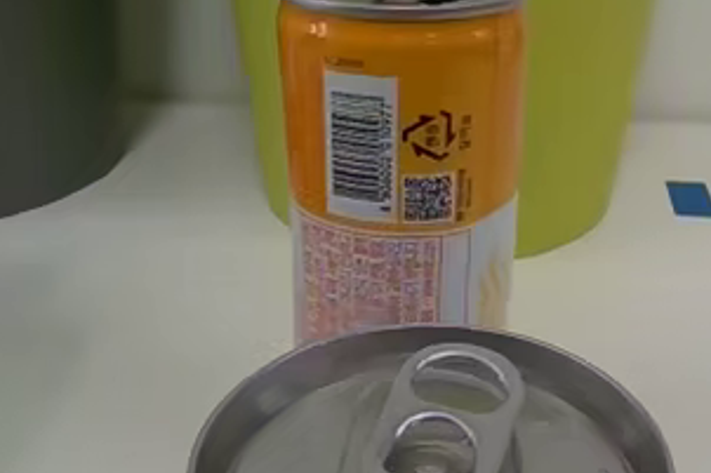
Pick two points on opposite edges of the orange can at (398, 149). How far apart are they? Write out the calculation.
True size ≈ 4.8 cm
Edges: (288, 149), (519, 149)
Size in the image = 519 − 288 = 231 px
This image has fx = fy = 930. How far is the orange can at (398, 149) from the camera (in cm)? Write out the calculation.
Distance = focal length × true size ÷ size in the image = 930 × 4.8 ÷ 231 = 19.3 cm
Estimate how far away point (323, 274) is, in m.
0.198
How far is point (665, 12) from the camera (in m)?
0.483
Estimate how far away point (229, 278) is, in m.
0.348
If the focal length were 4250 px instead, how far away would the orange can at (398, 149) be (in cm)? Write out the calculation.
Distance = focal length × true size ÷ size in the image = 4250 × 4.8 ÷ 231 = 88.3 cm
